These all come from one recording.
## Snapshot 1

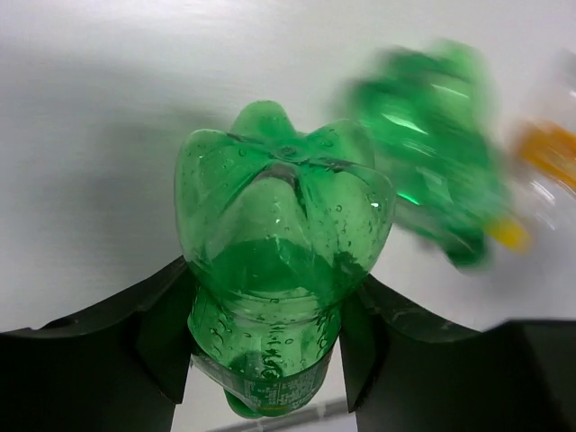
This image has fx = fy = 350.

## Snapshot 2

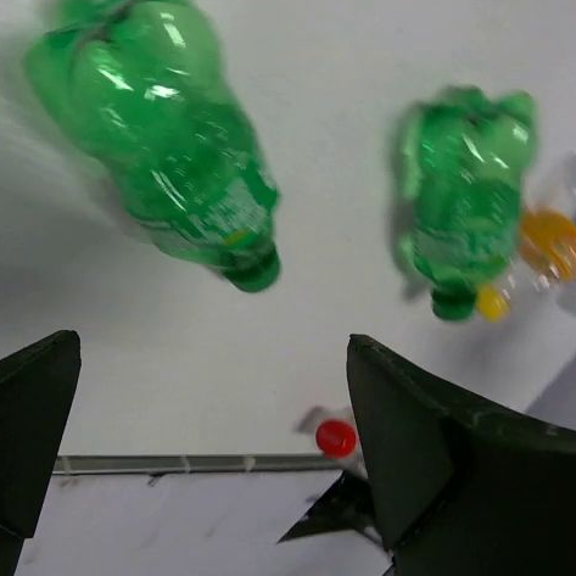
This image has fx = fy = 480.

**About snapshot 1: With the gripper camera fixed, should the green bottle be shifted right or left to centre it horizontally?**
Left.

